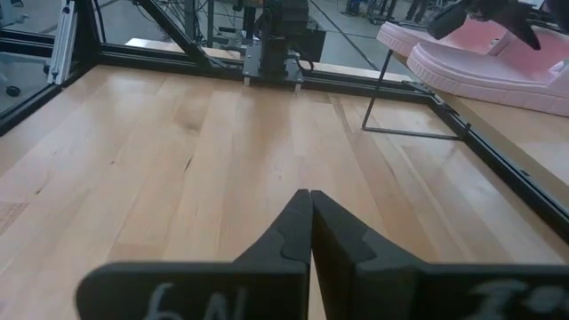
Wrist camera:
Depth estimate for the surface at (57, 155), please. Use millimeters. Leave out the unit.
351
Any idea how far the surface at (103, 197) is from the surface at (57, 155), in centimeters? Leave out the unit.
10.4
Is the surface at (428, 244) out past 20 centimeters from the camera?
yes
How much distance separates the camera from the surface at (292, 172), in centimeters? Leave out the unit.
39.7
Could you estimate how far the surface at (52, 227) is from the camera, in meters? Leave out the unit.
0.272
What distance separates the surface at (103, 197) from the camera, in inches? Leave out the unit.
12.2
